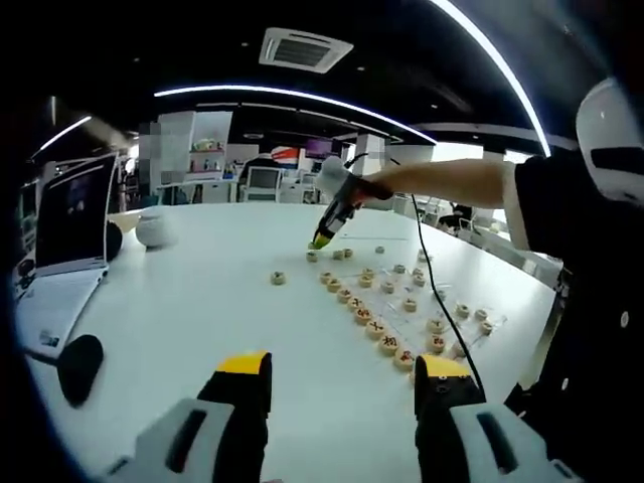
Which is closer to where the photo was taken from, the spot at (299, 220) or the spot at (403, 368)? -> That would be the spot at (403, 368).
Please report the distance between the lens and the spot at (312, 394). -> 16.9cm or so.
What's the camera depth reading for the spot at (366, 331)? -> It's about 26.2cm away.
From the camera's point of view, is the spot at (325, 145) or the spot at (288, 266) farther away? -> That would be the spot at (325, 145).
